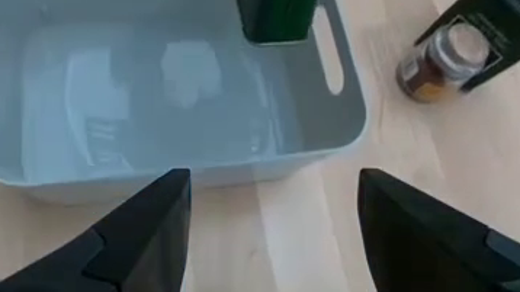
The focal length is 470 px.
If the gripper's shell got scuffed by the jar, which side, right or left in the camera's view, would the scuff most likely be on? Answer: right
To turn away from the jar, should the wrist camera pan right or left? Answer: left
